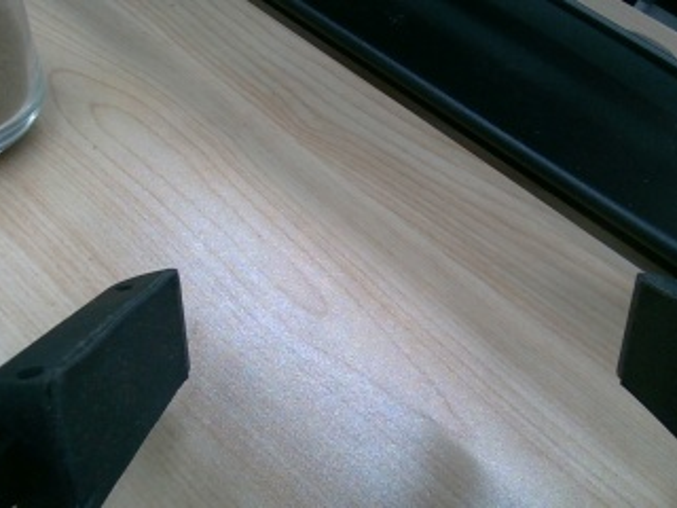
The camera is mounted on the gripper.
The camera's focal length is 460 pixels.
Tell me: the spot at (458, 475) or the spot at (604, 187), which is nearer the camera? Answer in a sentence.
Of the spot at (604, 187) and the spot at (458, 475), the one nearer the lens is the spot at (458, 475).

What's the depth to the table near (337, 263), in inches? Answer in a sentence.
Seen from the camera, the table near (337, 263) lies at a depth of 5.4 in.

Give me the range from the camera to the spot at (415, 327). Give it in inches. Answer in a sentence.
In camera coordinates, the spot at (415, 327) has a depth of 5.2 in.

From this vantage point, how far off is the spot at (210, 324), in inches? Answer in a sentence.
The depth of the spot at (210, 324) is 4.6 in.

